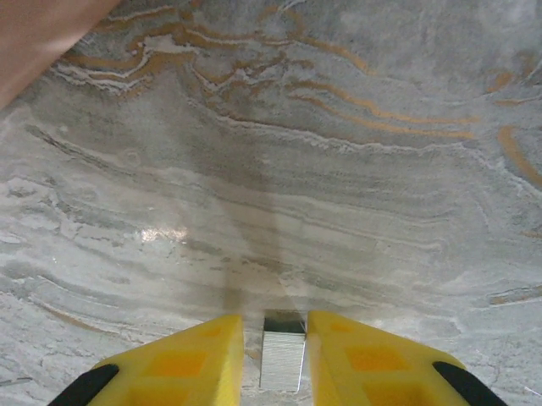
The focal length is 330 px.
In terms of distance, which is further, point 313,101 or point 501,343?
point 501,343

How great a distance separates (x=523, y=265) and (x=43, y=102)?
0.129 meters

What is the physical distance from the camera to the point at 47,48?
7.1cm

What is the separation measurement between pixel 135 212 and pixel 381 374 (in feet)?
0.224

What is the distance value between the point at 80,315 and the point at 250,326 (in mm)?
53

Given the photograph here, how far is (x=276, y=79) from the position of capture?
7.2 centimetres

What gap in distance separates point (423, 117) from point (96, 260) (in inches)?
3.67

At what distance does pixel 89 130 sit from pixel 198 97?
0.092 ft

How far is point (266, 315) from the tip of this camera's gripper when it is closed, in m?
0.007

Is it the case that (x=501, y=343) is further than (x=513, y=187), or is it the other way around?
(x=501, y=343)

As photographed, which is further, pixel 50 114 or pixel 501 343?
pixel 501 343

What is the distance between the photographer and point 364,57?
7.0 cm

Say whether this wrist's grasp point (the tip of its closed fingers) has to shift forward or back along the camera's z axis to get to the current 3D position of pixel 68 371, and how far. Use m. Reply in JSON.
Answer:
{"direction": "forward", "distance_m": 0.019}

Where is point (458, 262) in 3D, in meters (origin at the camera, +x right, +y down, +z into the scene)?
(0.051, 0.016, 0.090)

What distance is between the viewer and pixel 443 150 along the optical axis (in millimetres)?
77

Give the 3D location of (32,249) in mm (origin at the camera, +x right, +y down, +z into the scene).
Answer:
(-68, 13, 93)

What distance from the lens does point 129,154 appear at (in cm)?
8.0

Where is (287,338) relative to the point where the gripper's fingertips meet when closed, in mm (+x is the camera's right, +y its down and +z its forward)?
(4, 5, 5)

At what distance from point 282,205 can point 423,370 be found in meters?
0.046

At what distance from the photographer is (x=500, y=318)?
3.81 inches

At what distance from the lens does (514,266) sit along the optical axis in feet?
0.294

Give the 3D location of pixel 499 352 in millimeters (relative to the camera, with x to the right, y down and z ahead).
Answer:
(71, 47, 102)

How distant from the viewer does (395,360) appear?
0.220ft

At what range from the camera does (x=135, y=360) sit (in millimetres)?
66

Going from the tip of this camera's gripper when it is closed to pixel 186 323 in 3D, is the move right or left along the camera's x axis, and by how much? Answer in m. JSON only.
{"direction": "left", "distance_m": 0.027}
